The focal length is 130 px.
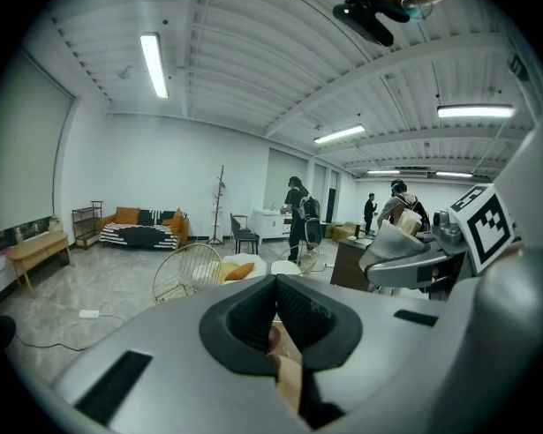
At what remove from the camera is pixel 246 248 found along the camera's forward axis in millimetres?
2826

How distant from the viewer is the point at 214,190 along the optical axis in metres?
2.890

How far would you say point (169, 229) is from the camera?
6.943 ft

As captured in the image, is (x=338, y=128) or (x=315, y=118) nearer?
(x=315, y=118)

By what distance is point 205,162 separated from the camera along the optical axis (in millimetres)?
2682

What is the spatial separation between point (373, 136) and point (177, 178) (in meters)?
4.533

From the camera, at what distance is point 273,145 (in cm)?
345.7

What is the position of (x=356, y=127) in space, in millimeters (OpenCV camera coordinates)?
(1471, -1550, 1800)

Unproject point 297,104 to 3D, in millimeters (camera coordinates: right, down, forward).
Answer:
(455, -2026, 1931)

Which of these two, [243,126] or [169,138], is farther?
[243,126]

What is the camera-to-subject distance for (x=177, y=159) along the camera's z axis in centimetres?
237.0

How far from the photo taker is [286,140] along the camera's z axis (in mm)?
3354

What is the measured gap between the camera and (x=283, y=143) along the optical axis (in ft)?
10.945

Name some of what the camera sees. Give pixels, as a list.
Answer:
- container (408, 222)
- wire chair (187, 270)

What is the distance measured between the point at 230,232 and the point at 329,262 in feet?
7.760

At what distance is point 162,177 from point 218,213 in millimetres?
1442

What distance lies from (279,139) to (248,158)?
99.0 centimetres

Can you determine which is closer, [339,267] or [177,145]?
[339,267]
